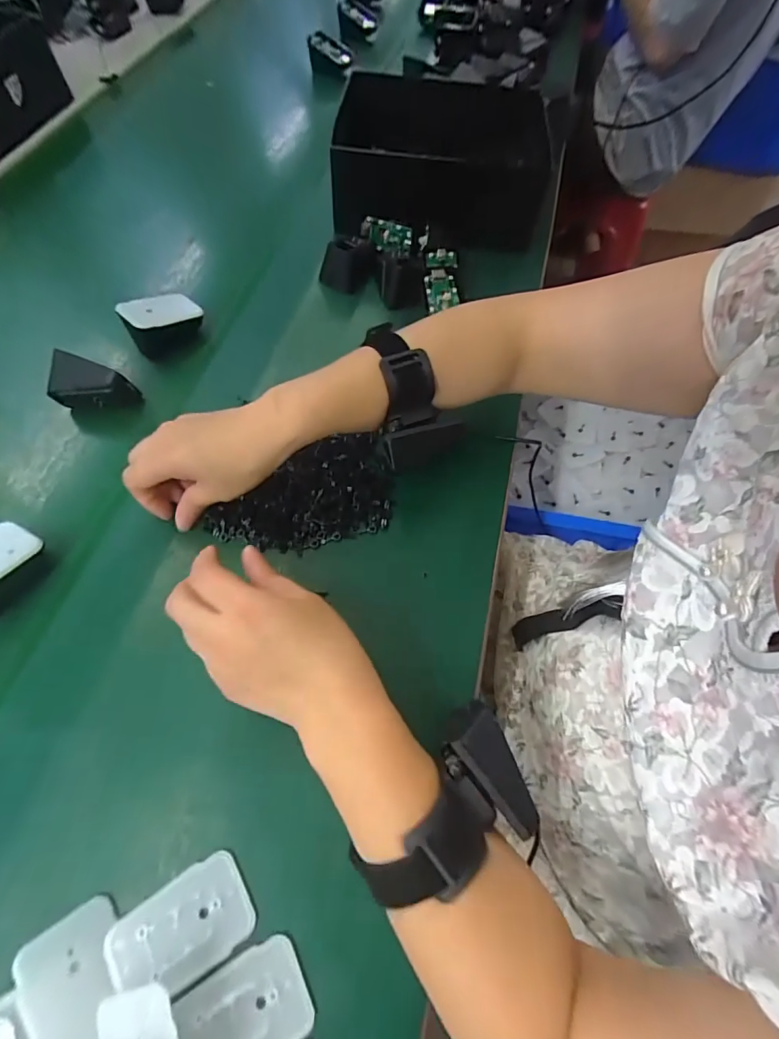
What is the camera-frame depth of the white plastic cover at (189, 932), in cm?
24.6
